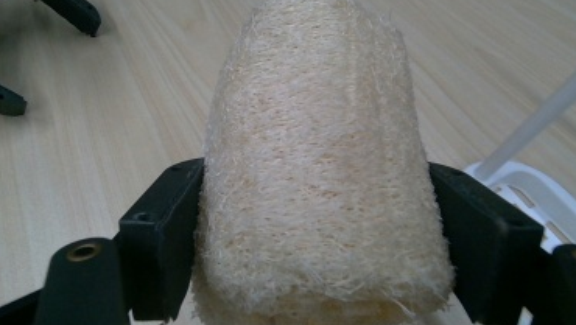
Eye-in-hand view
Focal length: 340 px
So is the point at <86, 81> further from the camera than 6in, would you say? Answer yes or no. yes
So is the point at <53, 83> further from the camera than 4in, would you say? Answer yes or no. yes
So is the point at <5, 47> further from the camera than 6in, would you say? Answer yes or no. yes
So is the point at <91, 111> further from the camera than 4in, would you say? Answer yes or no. yes
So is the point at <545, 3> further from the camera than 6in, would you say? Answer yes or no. yes
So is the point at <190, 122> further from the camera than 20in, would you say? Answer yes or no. no
